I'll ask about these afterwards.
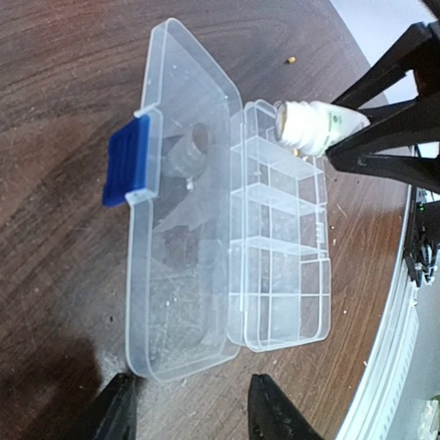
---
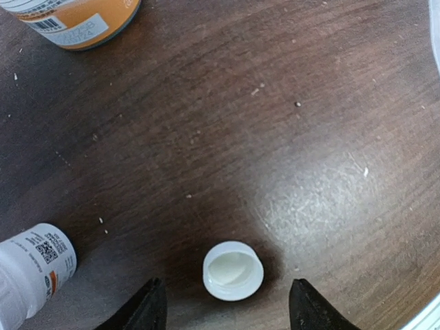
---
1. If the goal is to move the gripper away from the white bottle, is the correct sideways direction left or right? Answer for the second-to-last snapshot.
Left.
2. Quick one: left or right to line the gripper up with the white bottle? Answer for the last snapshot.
Left.
